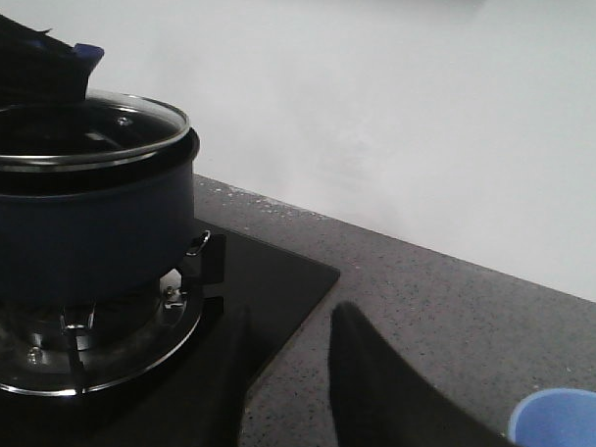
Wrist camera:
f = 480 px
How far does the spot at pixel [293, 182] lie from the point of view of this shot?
58.3 cm.

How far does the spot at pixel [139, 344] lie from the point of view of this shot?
34.9 cm.

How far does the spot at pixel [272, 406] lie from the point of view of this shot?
33.5 cm.

